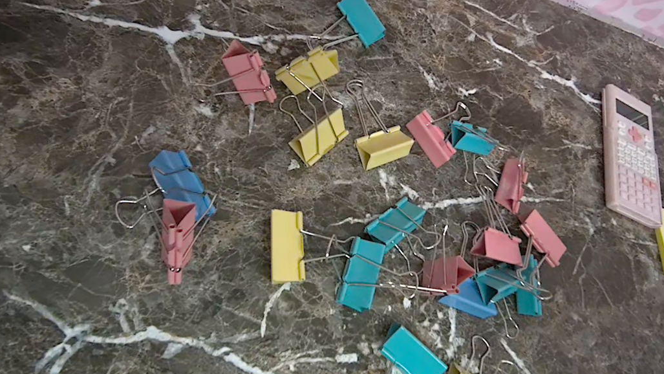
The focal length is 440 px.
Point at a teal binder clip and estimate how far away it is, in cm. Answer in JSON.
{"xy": [469, 139], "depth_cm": 43.3}
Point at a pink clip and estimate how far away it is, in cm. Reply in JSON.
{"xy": [426, 133], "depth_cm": 41.9}
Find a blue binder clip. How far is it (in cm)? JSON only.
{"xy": [408, 354], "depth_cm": 34.8}
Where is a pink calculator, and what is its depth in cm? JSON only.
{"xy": [633, 187], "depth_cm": 51.9}
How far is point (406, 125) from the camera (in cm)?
43.3
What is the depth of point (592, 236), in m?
0.489
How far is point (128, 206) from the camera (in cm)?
31.0
